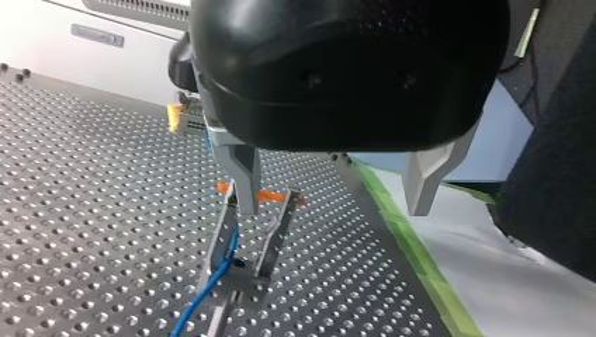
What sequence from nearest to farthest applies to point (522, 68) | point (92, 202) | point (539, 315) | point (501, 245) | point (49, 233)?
1. point (49, 233)
2. point (92, 202)
3. point (539, 315)
4. point (501, 245)
5. point (522, 68)

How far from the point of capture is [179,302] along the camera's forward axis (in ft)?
1.10

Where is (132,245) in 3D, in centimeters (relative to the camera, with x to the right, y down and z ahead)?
(-15.1, 5.6, 38.1)

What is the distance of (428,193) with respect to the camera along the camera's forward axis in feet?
0.52

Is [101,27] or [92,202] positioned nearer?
[92,202]

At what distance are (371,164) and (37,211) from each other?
59.9 cm

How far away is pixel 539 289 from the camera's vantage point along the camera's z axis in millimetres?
582

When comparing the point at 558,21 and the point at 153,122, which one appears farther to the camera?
the point at 558,21

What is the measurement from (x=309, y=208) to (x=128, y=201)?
223mm

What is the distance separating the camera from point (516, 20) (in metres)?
1.14

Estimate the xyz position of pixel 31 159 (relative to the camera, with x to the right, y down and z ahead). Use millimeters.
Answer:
(-280, -23, 442)

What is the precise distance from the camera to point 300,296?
390 mm

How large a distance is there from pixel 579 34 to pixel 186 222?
3.135 ft

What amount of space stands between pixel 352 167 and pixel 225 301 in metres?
0.58

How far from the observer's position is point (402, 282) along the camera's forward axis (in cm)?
47.2

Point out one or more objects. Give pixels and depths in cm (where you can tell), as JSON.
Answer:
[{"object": "blue cable", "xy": [200, 295]}, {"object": "forked clip", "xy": [250, 270], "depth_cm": 19.7}]

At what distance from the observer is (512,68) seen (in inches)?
45.84

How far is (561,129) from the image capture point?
73.1 centimetres
